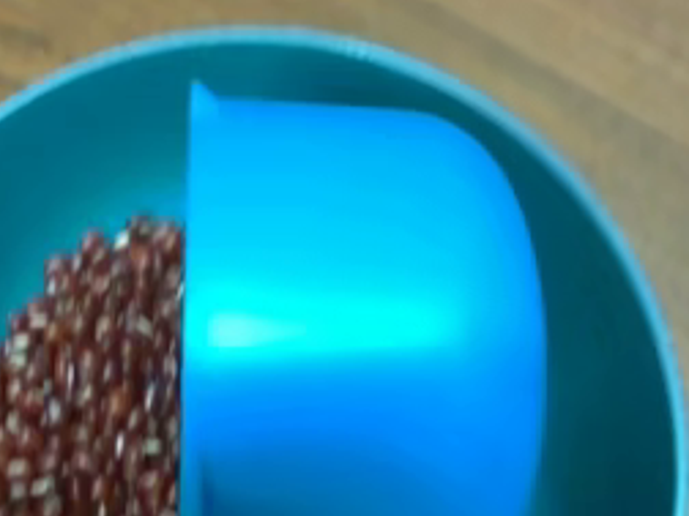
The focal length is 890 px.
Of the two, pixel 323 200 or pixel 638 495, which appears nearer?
pixel 323 200

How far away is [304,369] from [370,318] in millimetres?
10

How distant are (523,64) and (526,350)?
0.728ft

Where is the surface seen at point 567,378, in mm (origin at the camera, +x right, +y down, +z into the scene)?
(49, 27, 208)

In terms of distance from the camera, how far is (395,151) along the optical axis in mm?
123

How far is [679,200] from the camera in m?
0.308

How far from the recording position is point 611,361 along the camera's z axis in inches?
7.55

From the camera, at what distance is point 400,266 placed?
0.111m

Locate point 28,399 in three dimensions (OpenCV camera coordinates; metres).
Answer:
(-0.077, 0.034, 0.205)

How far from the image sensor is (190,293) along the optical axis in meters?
0.102

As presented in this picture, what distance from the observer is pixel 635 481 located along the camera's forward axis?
0.594 feet

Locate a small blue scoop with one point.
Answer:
(356,369)

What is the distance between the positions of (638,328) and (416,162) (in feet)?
0.264

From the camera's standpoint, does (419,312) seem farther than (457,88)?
No

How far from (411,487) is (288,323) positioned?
0.084ft

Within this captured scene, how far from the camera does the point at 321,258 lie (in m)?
0.108

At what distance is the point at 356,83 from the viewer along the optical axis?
7.88 inches

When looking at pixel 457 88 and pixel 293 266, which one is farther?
pixel 457 88
